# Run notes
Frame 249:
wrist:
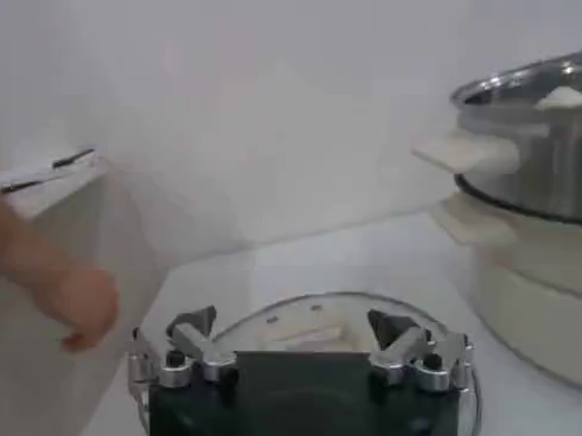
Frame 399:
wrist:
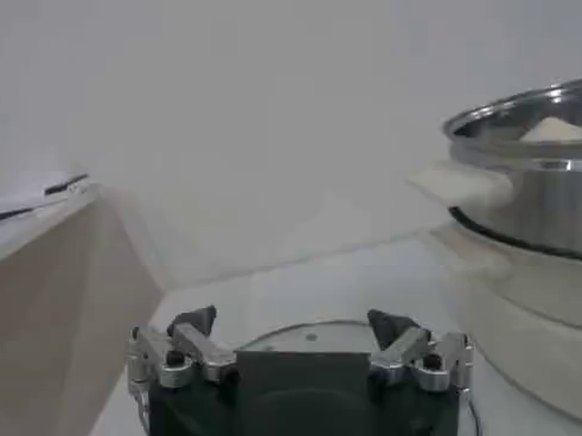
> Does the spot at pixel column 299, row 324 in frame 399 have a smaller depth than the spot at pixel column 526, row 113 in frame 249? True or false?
false
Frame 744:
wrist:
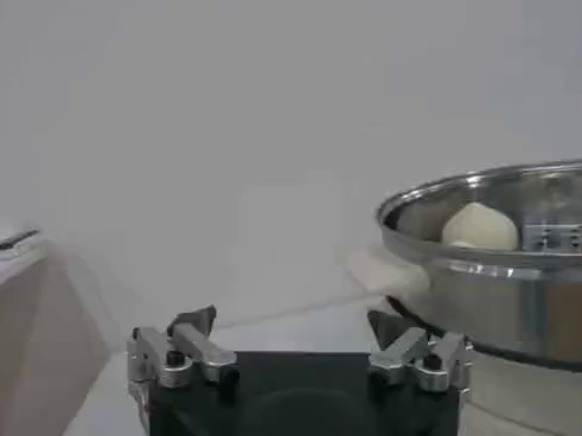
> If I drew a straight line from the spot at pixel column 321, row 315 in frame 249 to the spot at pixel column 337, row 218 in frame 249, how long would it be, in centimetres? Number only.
25.4
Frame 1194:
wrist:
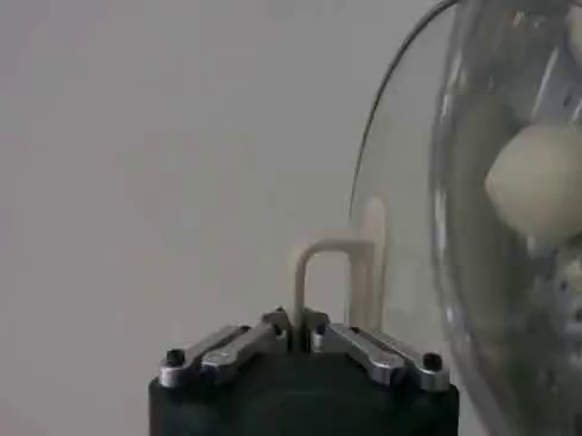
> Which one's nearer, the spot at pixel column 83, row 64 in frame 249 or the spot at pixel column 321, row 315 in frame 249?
spot at pixel column 321, row 315 in frame 249
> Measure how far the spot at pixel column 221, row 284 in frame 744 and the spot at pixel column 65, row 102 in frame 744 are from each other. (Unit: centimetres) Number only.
37.6
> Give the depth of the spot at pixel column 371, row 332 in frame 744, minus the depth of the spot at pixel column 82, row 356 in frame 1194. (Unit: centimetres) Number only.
7.8
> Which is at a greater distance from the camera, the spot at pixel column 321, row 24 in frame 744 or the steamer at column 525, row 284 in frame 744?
spot at pixel column 321, row 24 in frame 744
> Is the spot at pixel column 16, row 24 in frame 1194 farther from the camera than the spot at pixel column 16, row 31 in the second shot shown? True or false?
false
